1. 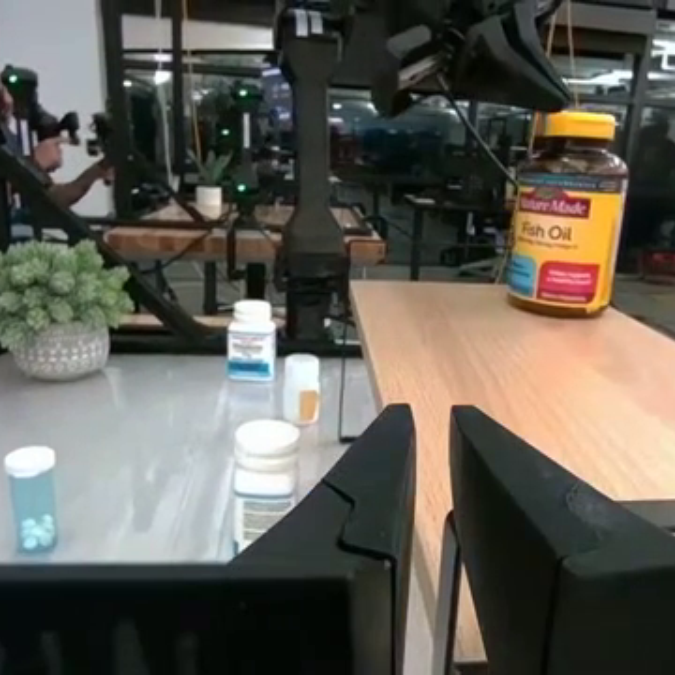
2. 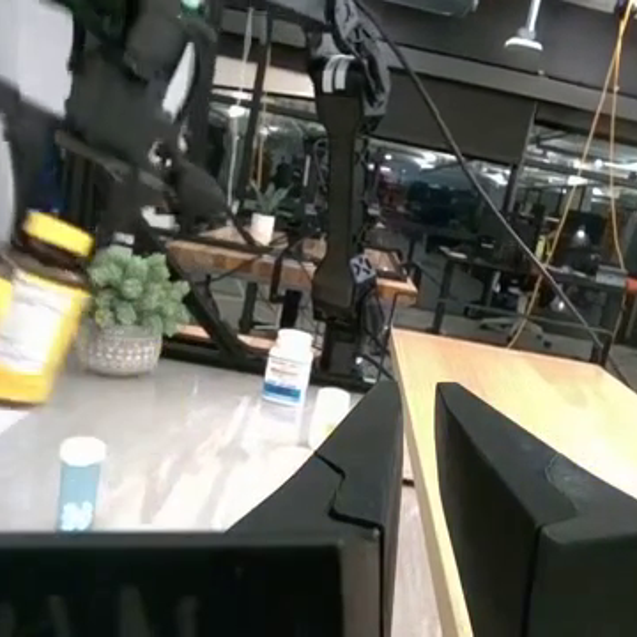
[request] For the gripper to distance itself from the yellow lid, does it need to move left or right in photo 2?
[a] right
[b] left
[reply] a
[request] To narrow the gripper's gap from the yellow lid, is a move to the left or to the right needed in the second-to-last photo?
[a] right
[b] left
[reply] a
